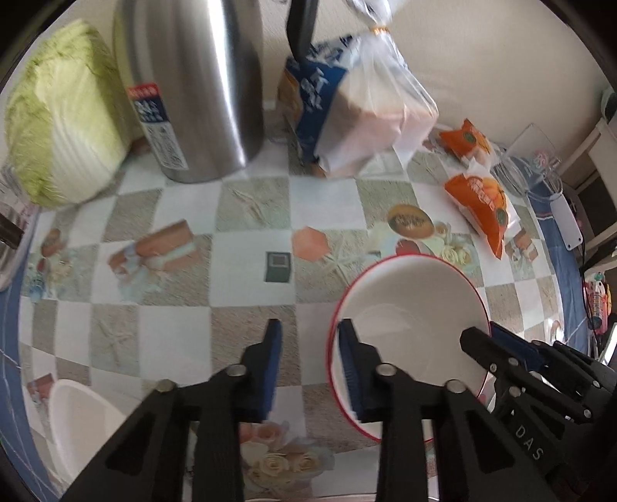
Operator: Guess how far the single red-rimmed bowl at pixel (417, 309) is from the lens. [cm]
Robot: It's roughly 16 centimetres from the lens.
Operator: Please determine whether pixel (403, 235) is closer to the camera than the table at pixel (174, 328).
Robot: No
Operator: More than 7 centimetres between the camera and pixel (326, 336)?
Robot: Yes
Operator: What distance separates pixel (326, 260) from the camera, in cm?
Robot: It's 19 centimetres away.
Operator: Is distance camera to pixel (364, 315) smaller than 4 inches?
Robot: No
